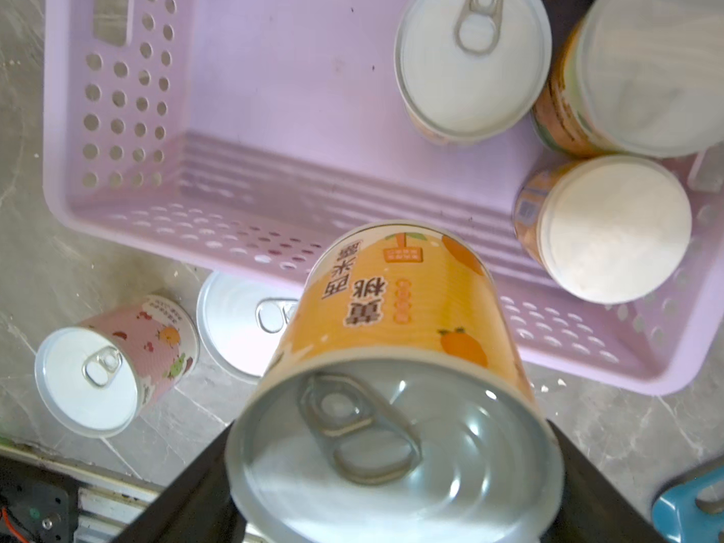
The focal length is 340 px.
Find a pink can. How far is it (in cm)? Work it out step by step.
Location: (108, 363)
Edges: (99, 314), (137, 414)
Apparent size = sqrt((137 - 99)**2 + (414 - 314)**2) = 107 px
Physical size ~ 6.8 cm
Distance = focal length * physical size / apparent size = 340 * 6.8 / 107 = 21.6 cm
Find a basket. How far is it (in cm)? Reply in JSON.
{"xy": [234, 142], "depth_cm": 25.3}
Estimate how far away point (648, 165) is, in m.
0.15
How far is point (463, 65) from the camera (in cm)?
17.1
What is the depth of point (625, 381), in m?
0.17
